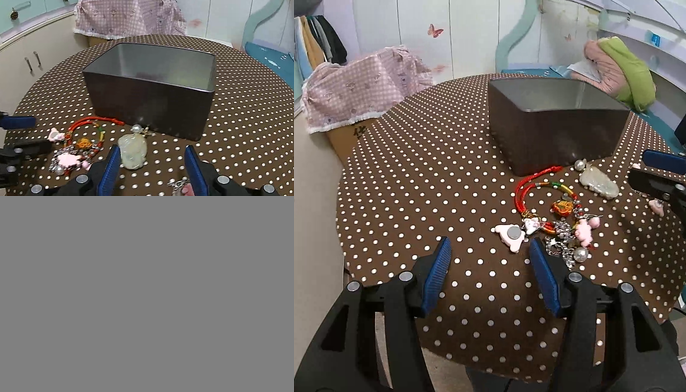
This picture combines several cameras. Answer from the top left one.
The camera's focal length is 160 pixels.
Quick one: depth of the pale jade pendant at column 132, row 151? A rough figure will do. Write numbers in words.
One hundred fifty-eight millimetres
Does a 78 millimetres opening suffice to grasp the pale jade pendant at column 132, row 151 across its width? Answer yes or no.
Yes
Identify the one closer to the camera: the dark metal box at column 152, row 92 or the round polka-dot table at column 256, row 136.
The dark metal box
